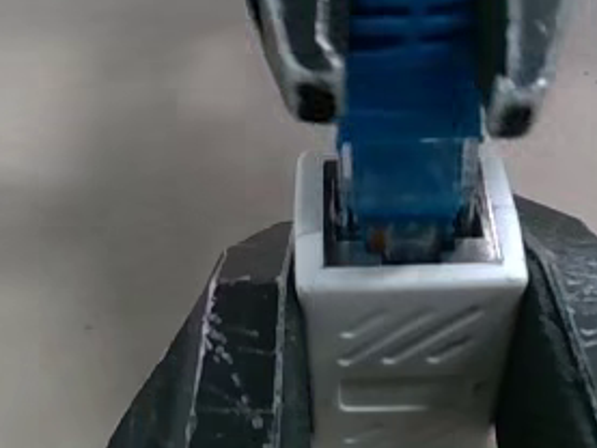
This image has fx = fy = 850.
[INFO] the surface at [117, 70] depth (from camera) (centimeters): 14.9
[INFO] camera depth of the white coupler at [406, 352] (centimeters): 8.1
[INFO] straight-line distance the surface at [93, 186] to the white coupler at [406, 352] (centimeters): 6.5
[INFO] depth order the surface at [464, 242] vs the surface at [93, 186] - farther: surface at [93, 186]
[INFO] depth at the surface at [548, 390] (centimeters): 7.0
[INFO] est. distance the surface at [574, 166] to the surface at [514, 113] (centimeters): 7.0
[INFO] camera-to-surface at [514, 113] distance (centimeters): 6.2
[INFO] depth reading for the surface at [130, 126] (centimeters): 13.8
